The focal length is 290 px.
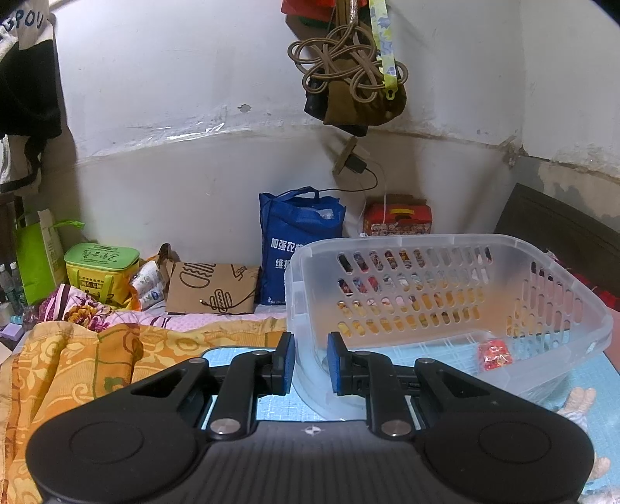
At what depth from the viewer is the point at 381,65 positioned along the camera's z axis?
56.8 cm

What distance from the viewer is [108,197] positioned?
800mm

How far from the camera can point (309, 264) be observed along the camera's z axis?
0.855 ft

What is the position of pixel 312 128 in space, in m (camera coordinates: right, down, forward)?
(0.006, -0.479, 0.855)

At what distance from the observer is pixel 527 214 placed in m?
0.975

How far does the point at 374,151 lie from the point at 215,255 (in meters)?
0.674

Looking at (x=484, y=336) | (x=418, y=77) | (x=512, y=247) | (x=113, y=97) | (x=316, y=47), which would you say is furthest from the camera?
(x=418, y=77)

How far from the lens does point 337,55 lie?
22.39 inches

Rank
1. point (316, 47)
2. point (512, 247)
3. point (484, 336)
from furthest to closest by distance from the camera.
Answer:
point (316, 47), point (484, 336), point (512, 247)

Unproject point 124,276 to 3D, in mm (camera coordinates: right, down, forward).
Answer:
(-609, 1, 803)

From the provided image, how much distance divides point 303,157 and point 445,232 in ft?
2.241

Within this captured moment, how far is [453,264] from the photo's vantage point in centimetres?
29.0

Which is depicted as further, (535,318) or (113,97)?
(113,97)

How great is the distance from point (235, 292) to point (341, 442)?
0.942 m

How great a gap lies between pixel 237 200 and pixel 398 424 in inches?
37.09

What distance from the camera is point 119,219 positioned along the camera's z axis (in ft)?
2.779

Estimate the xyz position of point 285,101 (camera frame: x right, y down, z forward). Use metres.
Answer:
(-0.080, -0.554, 0.796)

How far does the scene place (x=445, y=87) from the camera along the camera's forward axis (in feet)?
2.758

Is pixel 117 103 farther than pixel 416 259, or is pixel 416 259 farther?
pixel 117 103

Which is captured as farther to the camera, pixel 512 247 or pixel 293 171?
pixel 293 171

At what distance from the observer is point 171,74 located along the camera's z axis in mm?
668

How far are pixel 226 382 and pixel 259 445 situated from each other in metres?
0.031

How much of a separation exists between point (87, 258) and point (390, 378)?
3.427 ft
